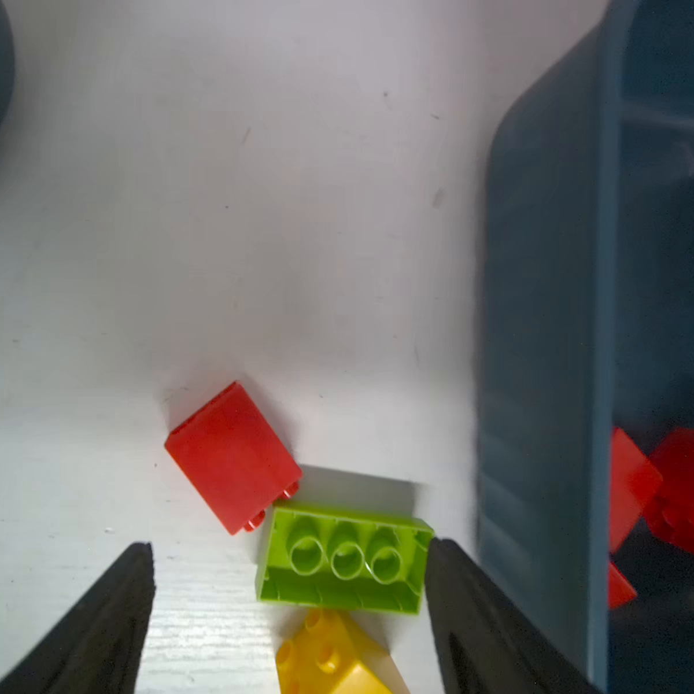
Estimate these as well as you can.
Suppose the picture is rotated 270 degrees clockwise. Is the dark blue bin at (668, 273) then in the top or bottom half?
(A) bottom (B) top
B
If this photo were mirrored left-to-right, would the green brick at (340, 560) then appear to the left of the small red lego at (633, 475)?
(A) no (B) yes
A
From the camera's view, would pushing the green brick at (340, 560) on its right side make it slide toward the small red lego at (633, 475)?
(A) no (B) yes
A
